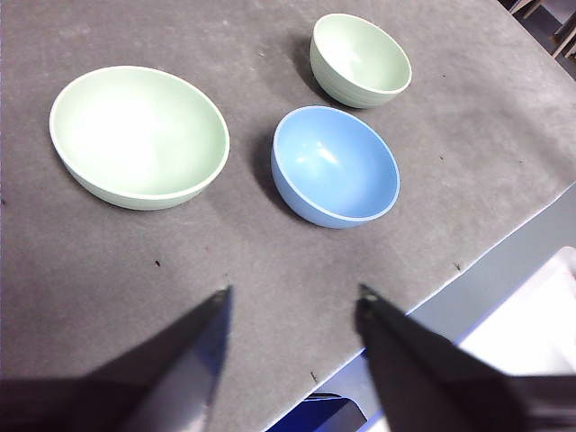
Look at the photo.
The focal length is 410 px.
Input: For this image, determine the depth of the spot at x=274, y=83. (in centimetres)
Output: Approximately 51.1 cm.
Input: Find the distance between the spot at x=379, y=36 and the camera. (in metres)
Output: Approximately 0.559 m.
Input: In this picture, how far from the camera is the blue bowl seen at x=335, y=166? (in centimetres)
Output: Approximately 45.8 cm.
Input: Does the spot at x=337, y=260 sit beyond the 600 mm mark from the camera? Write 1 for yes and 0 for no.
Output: 0
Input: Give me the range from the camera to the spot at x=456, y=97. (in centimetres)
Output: Approximately 65.4 cm.
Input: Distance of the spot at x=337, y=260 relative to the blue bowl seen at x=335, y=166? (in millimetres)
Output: Approximately 112 mm.
